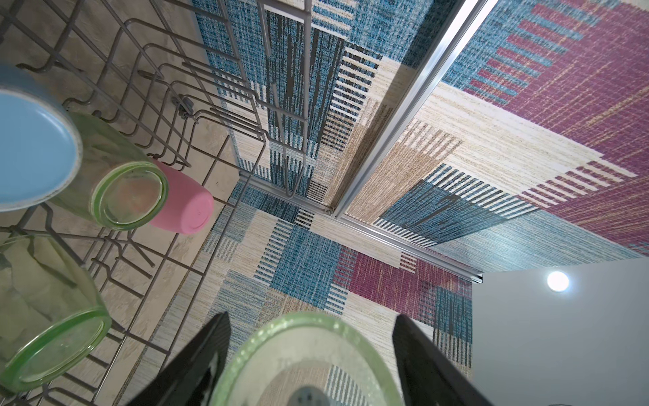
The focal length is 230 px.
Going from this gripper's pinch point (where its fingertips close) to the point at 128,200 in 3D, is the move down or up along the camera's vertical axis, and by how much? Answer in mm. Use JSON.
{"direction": "up", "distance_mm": 47}

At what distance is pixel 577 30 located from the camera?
248 millimetres

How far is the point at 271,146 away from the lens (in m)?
0.667

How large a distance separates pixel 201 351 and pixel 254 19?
445mm

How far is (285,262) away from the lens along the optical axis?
0.781 meters

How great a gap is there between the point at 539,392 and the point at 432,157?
2.332 feet

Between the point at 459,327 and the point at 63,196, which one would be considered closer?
the point at 63,196

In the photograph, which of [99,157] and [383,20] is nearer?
[99,157]

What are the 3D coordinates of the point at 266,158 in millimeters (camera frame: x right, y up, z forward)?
(-145, 114, 729)

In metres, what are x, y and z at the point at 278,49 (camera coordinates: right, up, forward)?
(-0.059, 0.245, 0.407)

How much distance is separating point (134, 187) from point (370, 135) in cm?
42.5

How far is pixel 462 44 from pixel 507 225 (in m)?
0.469

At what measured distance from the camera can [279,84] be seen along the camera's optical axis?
1.546ft

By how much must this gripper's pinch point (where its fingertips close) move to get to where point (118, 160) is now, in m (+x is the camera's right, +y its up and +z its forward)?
(-0.158, 0.078, 0.093)

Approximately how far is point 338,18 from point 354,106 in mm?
146

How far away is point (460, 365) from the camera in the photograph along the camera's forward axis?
721 millimetres

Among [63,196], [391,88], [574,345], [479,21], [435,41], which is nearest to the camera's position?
[63,196]

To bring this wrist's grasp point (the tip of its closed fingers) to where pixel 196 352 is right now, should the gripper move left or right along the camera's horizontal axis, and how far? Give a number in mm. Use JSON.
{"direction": "left", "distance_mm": 33}

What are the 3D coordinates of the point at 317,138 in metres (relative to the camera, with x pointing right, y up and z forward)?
(0.014, 0.135, 0.569)

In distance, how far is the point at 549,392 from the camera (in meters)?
0.617

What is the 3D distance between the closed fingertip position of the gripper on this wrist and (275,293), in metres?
0.700

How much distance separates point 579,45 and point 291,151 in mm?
538

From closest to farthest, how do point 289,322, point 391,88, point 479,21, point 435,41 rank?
point 289,322, point 479,21, point 435,41, point 391,88

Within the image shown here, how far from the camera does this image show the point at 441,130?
0.412 meters

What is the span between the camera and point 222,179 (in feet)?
2.258

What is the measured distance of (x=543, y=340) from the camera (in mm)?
658

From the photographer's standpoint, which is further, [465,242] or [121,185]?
[465,242]
